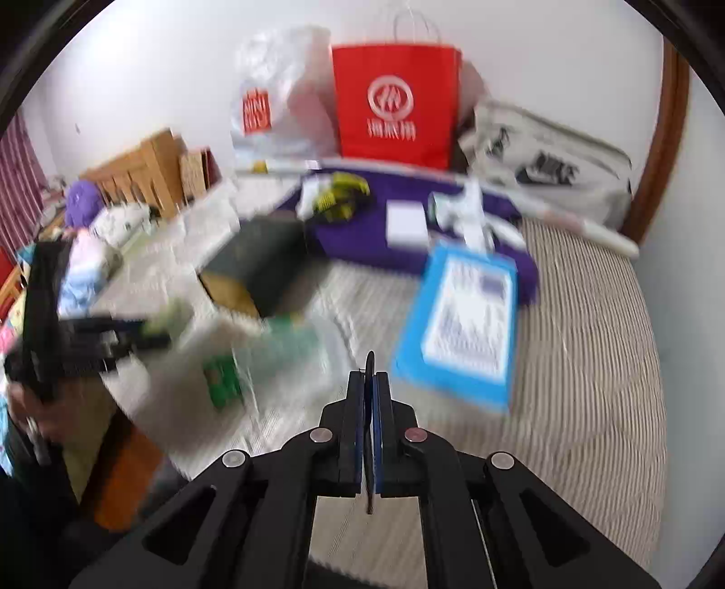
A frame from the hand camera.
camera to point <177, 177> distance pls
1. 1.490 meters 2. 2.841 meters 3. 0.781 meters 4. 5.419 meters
3.
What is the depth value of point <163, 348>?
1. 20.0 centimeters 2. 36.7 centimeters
1.
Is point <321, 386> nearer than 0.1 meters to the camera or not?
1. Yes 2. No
2.
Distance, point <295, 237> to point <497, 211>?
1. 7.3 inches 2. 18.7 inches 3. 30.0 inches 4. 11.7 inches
4.
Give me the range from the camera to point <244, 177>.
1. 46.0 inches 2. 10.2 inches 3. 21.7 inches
3.
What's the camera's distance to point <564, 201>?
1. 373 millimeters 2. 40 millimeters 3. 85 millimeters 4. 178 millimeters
1.
